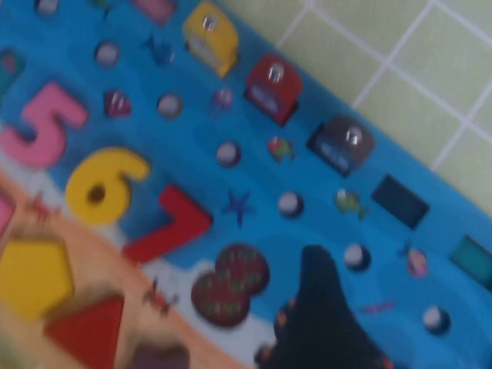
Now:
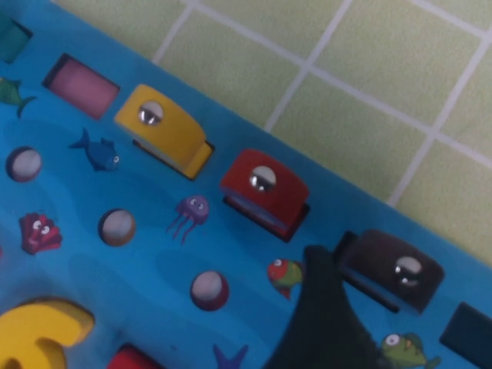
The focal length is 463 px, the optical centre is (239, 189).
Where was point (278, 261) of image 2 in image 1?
[275, 138]
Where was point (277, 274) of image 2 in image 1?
[274, 146]
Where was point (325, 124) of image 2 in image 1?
[316, 49]
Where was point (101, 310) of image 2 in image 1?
[157, 158]
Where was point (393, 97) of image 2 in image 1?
[365, 34]
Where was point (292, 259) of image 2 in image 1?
[284, 138]
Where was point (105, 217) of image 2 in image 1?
[161, 98]
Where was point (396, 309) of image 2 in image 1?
[345, 173]
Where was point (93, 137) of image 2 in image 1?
[156, 40]
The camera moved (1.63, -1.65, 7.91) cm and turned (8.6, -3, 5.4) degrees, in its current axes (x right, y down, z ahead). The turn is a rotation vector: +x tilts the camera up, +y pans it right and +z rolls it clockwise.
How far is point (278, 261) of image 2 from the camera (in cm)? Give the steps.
Match in image 1: (275, 138)
Lens distortion: small
Corrected for the turn = (275, 138) rotated by (-8.6, 3, -5.4) degrees = (298, 203)
Shift in y = 203 - 261 = -58 px
Pixels from centre = 203 - 189 = 14 px
Depth = (focal length * move down - pixels from centre * move ahead) / shift = (463 * (-1.65) - 14 * 7.91) / (-58) = (-763.95 - 110.74) / (-58) = -874.69 / (-58) = 15.1 cm
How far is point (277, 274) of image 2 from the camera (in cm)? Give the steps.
Match in image 1: (274, 146)
Lens distortion: small
Corrected for the turn = (274, 146) rotated by (-8.6, 3, -5.4) degrees = (297, 211)
Shift in y = 211 - 274 = -63 px
Pixels from centre = 211 - 189 = 22 px
Depth = (focal length * move down - pixels from centre * move ahead) / shift = (463 * (-1.65) - 22 * 7.91) / (-63) = (-763.95 - 174.02) / (-63) = -937.97 / (-63) = 14.9 cm
